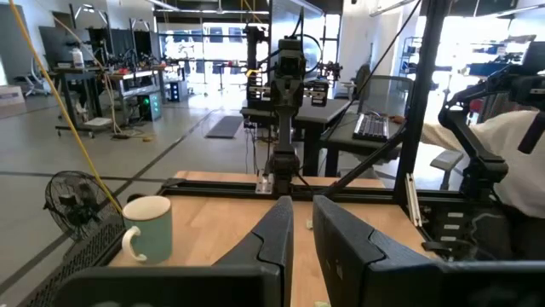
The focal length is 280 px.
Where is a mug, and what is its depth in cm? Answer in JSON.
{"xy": [146, 242], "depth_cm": 54.4}
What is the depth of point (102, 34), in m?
4.078
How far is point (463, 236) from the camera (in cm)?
83.7
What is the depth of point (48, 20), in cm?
407.3
